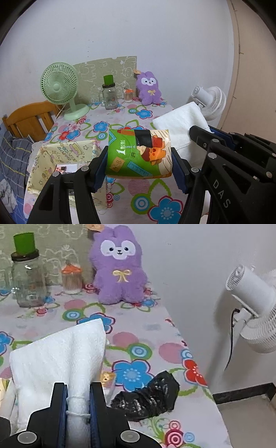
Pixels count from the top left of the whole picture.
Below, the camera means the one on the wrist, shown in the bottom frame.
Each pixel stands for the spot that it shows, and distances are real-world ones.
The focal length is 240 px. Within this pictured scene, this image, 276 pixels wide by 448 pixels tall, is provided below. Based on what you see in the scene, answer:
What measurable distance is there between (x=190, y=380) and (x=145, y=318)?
0.206 m

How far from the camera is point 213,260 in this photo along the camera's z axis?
0.768m

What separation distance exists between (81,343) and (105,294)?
18.94 inches

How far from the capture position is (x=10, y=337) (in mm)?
457

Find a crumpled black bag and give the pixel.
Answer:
(147, 394)

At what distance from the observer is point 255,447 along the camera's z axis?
105.3 cm

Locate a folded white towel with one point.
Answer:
[67,363]

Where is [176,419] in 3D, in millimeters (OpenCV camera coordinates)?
(61, 120, 337)

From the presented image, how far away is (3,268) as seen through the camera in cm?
62.5

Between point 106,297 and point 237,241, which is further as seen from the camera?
point 237,241

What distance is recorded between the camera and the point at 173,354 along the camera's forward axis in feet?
1.512

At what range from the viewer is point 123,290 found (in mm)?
591

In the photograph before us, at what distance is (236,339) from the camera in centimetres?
76.7

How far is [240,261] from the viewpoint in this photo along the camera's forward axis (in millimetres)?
789

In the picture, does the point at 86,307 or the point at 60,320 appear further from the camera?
the point at 86,307

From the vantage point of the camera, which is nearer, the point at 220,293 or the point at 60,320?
the point at 60,320

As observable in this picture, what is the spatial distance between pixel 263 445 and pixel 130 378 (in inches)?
42.69

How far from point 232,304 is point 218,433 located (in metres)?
0.671

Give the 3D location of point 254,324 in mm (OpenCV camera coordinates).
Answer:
(377, -33, 711)
